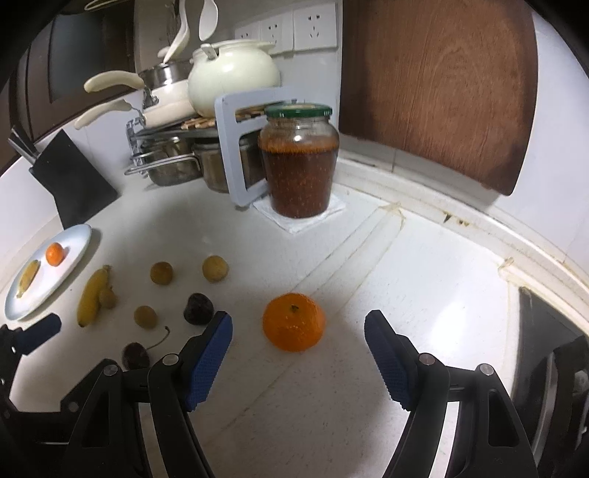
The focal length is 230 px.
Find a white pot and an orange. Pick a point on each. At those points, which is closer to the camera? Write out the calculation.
White pot: at (231, 75), depth ~ 24.3 cm
Orange: at (292, 321), depth ~ 15.6 cm
Depths: 15.6 < 24.3
Answer: orange
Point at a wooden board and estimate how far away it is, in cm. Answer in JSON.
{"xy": [438, 85], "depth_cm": 17.7}
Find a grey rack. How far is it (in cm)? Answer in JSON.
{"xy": [236, 146], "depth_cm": 25.9}
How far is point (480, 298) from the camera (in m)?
0.196
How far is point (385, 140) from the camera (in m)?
0.273
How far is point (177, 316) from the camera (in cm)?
19.6
